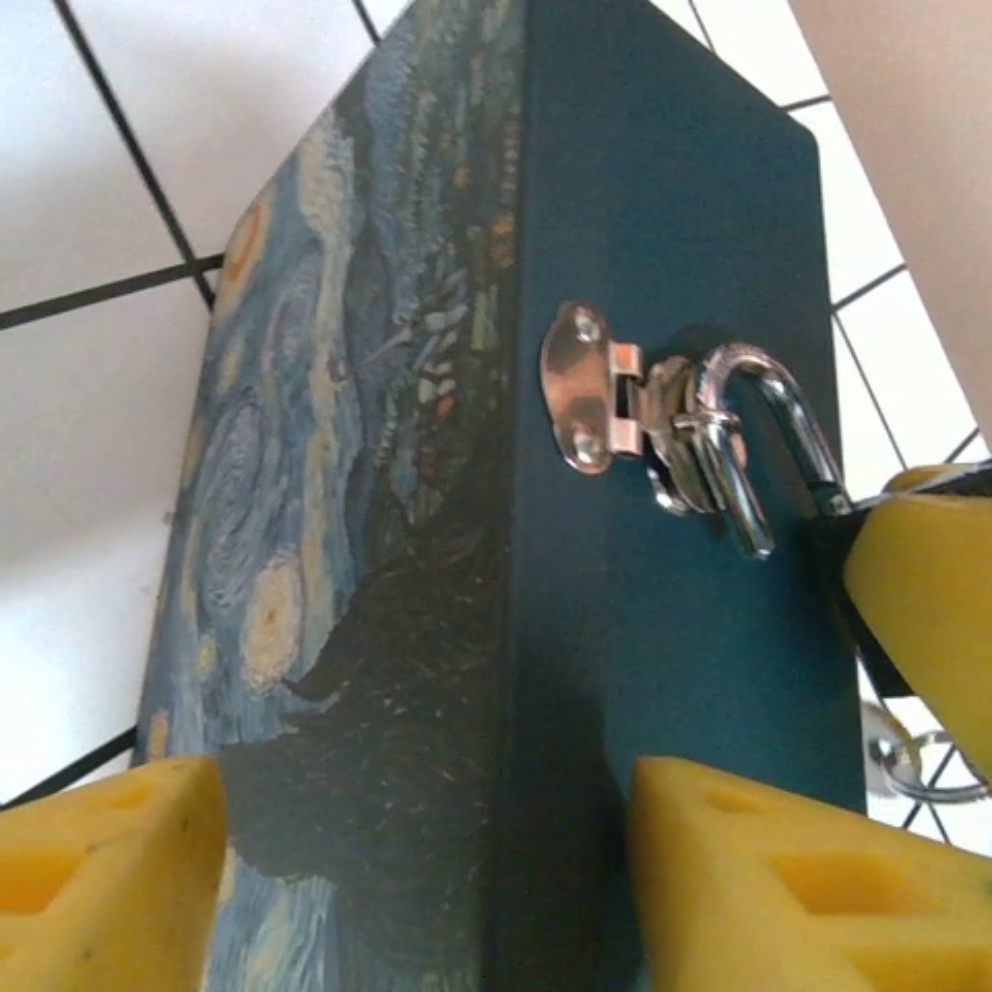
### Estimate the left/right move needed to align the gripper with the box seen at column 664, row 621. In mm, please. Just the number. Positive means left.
-31

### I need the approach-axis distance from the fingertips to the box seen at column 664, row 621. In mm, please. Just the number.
17

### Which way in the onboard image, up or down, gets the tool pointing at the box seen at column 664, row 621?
up

